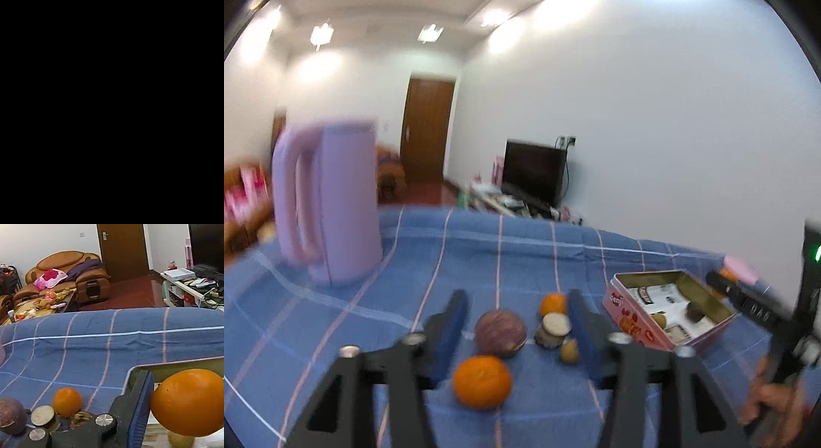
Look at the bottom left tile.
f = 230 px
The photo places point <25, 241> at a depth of 13ft.
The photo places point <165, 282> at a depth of 8ft.
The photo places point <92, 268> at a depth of 12ft.
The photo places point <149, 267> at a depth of 14ft.
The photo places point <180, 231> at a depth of 8ft.
